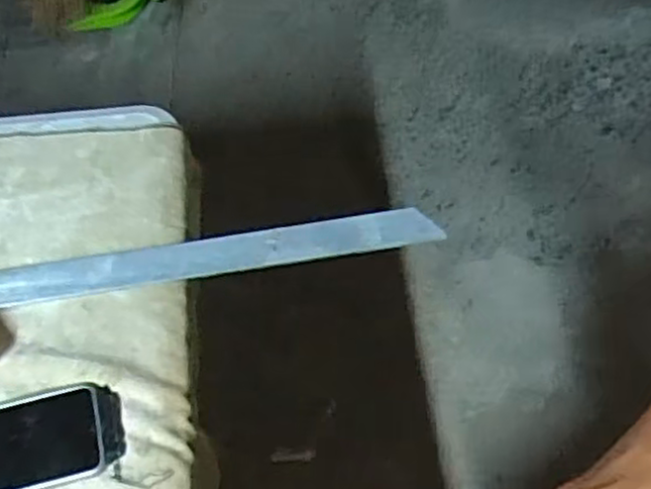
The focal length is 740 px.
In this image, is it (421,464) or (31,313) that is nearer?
(31,313)

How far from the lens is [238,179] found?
1841mm

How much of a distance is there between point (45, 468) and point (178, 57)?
4.679 ft

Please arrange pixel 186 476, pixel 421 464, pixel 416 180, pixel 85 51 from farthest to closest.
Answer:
1. pixel 85 51
2. pixel 416 180
3. pixel 421 464
4. pixel 186 476

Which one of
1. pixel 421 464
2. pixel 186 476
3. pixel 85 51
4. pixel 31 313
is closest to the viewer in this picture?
pixel 186 476

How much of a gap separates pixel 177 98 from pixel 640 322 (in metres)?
1.109

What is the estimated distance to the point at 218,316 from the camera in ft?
4.379

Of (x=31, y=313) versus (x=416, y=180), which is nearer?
(x=31, y=313)

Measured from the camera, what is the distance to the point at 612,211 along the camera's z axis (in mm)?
1598

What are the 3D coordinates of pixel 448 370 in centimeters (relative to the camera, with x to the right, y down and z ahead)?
(22.5, 23.2, 139.5)

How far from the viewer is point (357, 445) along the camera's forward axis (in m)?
1.326

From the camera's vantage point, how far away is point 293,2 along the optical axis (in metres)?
1.889

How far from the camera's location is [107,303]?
0.654 meters

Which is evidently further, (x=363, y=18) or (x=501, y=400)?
(x=363, y=18)

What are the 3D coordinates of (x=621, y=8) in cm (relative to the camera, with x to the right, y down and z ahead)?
(72.5, -58.2, 189.6)

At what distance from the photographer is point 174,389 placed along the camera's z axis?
608 millimetres

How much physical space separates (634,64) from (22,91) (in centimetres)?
147.2

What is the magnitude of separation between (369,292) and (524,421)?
1.170 feet

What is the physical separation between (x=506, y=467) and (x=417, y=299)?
0.332m

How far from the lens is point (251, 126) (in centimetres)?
177.1

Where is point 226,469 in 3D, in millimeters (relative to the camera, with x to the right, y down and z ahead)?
(-173, 389, 1273)

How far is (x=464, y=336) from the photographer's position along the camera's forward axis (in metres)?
1.421

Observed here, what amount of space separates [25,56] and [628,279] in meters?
1.461
